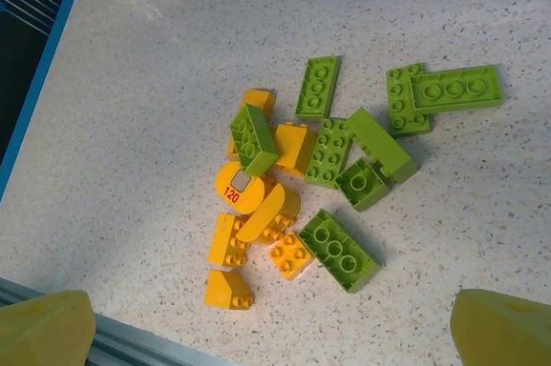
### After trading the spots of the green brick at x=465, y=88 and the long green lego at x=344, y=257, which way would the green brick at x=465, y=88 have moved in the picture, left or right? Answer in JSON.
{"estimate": "left"}

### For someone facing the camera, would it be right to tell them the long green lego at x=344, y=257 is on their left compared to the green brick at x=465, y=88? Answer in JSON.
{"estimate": "no"}

